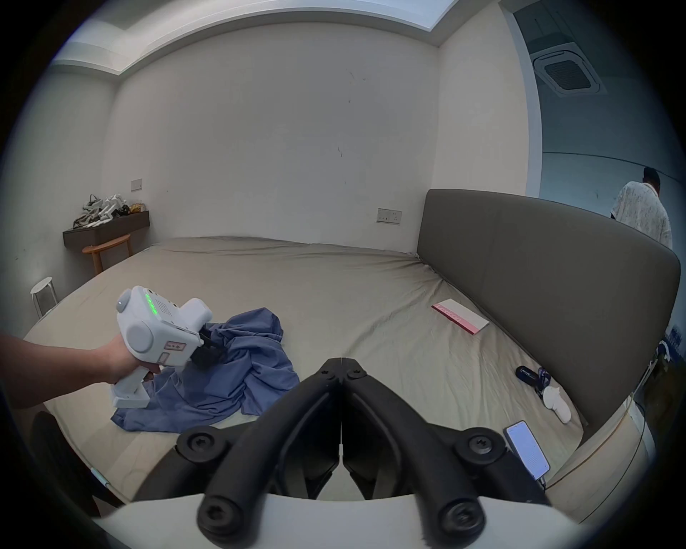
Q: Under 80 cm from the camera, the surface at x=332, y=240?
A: no
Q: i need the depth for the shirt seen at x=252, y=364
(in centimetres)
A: around 36.2 cm
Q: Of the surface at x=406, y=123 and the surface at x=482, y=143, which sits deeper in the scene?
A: the surface at x=406, y=123
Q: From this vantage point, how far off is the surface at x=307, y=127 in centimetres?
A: around 110.1 cm
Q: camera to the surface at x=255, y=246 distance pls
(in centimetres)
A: around 120.0 cm
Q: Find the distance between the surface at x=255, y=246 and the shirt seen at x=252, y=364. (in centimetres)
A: around 98.7 cm
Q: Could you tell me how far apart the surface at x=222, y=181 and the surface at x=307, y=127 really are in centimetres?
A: around 69.9 cm
